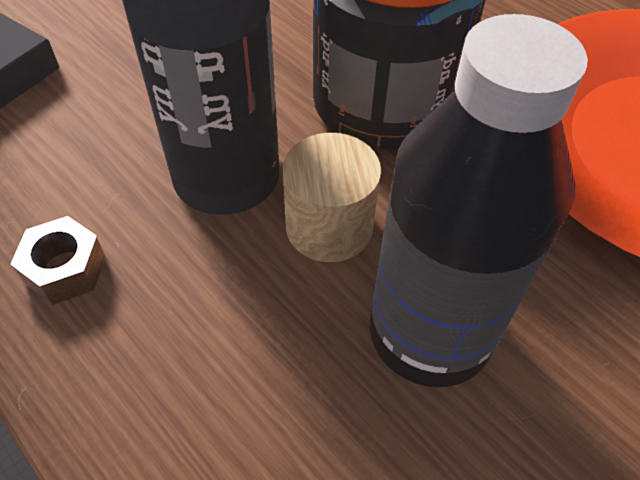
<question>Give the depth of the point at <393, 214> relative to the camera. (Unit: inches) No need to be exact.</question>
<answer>Roughly 8 in.</answer>
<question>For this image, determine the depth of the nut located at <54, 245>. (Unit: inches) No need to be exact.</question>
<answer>It's about 12 in away.</answer>
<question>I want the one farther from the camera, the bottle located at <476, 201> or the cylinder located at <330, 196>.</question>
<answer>I think the cylinder.</answer>
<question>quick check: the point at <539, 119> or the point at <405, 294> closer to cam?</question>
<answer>Closer: the point at <539, 119></answer>
